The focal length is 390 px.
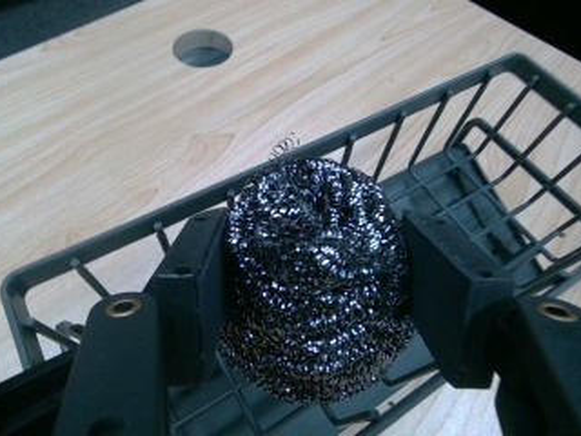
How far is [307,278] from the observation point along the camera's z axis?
8.7 centimetres

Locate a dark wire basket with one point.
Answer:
(472, 100)

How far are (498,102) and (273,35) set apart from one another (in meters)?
0.194

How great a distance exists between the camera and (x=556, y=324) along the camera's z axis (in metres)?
0.065

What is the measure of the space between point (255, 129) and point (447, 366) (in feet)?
0.748

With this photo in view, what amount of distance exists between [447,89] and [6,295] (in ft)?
0.589

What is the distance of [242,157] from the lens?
26.8 cm

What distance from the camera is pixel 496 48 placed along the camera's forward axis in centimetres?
35.9

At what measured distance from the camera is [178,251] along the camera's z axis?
0.082 m

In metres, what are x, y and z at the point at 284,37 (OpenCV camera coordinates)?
(-0.006, -0.156, 0.337)

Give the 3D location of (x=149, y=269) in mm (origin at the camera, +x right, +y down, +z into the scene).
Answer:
(-80, 30, 221)

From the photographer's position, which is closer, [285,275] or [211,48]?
[285,275]

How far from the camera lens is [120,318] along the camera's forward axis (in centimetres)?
6.5

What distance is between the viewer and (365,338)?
0.088 metres

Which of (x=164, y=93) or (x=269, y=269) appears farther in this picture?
(x=164, y=93)

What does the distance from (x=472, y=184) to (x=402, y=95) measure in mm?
119

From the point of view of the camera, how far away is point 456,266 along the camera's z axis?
0.077m

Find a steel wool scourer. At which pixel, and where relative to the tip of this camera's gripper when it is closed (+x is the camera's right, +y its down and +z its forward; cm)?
(313, 273), offset (-0.1, 0.6, -2.6)

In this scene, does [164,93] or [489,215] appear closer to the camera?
[489,215]
